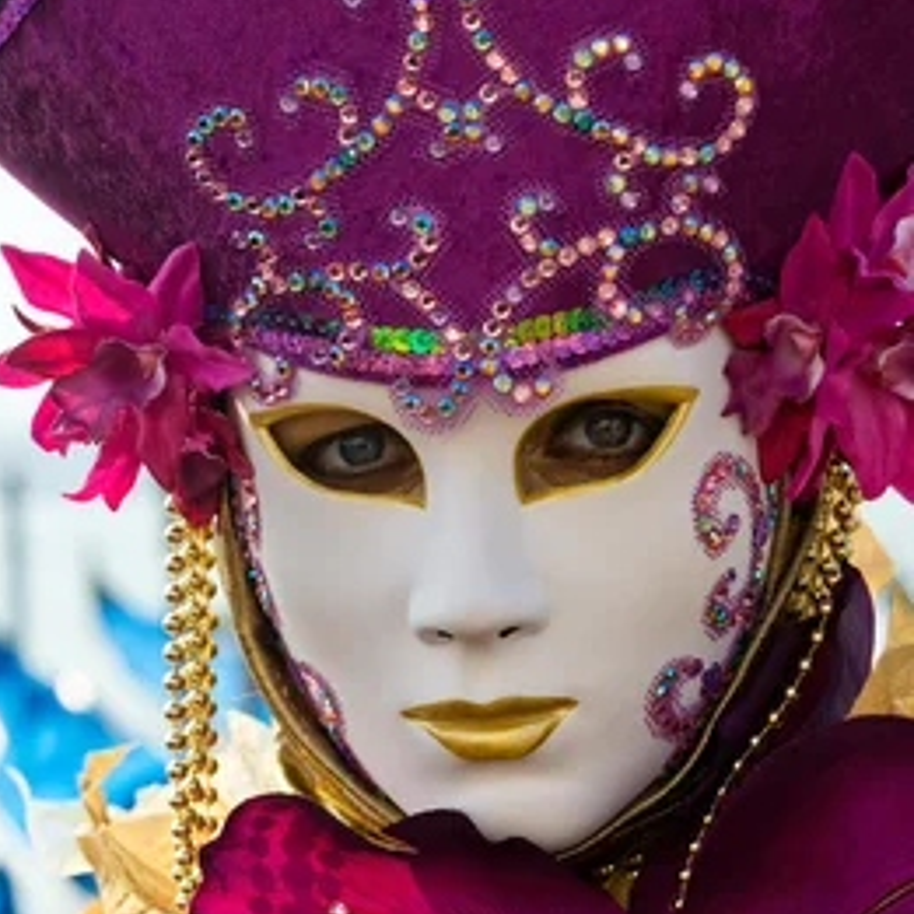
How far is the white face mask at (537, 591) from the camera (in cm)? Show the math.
Edges: (250, 541), (773, 541)
Real size: about 29.8 cm
Size in the image = 773 - 250 = 523 px
Focal length: about 2730 px
Distance = focal length * real size / size in the image = 2730 * 29.8 / 523 = 155.6 cm
